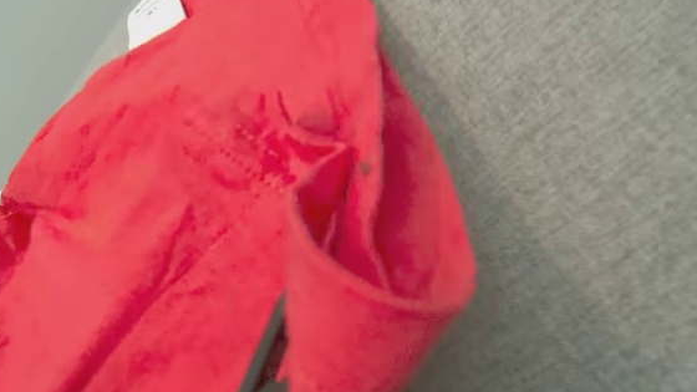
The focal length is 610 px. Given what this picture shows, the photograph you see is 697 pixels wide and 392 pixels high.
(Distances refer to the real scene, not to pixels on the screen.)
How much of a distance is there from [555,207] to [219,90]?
108mm

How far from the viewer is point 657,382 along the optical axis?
0.093m

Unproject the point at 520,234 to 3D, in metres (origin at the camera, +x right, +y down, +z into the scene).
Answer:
(0.031, 0.007, 0.115)

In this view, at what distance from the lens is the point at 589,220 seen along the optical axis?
0.108m

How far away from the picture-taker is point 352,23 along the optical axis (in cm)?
15.5

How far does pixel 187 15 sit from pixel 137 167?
0.065 m

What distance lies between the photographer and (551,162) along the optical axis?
0.380 ft

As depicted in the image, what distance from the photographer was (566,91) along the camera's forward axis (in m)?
0.119

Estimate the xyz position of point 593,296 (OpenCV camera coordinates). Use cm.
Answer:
(4.0, 1.7, 10.3)

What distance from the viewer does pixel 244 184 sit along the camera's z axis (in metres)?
0.161

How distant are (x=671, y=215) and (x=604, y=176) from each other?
0.043ft

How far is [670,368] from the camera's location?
0.092 meters

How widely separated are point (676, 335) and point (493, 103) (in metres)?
0.056

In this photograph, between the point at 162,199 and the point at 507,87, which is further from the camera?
the point at 162,199

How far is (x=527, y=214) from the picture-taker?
0.379 feet

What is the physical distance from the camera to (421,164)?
0.121m

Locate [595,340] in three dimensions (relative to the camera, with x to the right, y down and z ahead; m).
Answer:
(0.040, 0.023, 0.100)

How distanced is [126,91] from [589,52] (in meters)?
0.158

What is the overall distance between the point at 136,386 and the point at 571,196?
0.113 meters
